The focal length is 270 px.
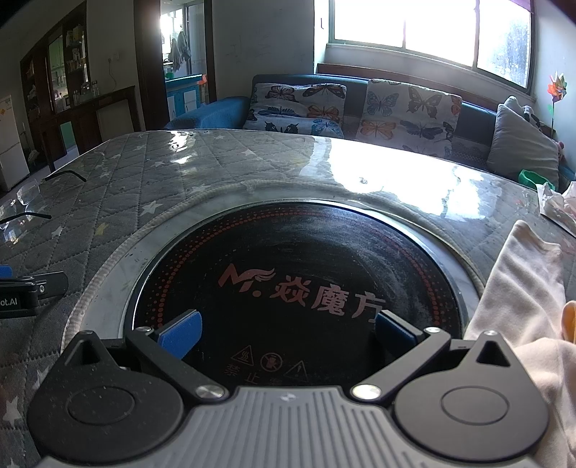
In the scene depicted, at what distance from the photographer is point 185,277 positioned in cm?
18.8

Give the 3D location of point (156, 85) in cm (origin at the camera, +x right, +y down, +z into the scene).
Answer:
(-131.1, -163.9, 207.7)

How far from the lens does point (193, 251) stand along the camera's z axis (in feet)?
0.686

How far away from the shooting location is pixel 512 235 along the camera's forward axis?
0.211m

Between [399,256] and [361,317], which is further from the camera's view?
[399,256]

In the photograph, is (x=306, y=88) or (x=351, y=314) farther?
(x=306, y=88)

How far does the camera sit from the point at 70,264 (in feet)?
0.622

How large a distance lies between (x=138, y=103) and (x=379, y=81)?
222.5 cm

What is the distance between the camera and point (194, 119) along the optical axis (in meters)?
1.203

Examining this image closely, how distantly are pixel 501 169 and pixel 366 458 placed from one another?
6.179ft

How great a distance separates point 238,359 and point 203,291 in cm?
5.9

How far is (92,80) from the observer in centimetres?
193.8

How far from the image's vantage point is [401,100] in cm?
134.0

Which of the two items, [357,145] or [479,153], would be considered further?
[479,153]

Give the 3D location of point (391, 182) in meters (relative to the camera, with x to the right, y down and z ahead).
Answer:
(0.128, -0.082, 0.305)

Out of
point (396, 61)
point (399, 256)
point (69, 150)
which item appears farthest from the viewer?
point (69, 150)

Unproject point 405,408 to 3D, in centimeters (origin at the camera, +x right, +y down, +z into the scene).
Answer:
(2.6, 3.5, 4.7)

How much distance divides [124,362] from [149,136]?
58.1cm

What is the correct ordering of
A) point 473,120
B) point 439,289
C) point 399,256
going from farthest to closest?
point 473,120
point 399,256
point 439,289

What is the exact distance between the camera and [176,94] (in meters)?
2.716

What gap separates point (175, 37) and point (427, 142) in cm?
376.8

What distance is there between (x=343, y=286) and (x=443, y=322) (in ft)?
0.248

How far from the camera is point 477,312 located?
15.3 centimetres
